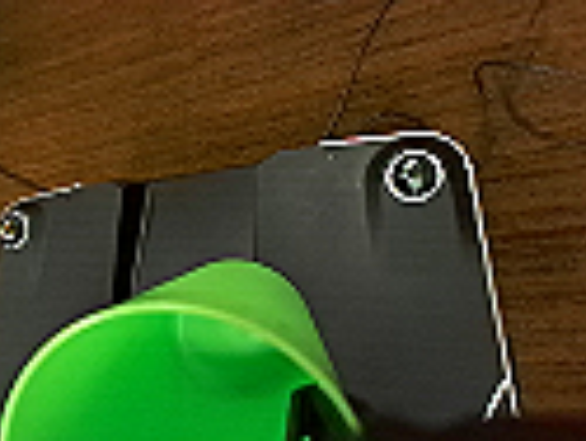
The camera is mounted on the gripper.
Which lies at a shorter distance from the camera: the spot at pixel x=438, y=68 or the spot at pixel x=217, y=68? The spot at pixel x=438, y=68
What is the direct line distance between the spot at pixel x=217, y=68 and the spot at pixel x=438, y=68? 41.9 centimetres
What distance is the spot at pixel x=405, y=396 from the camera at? 40.7 centimetres
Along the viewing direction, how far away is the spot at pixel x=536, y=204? 66.6 centimetres
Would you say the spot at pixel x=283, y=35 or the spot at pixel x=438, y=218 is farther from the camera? The spot at pixel x=283, y=35
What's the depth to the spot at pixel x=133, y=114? 89.6 centimetres
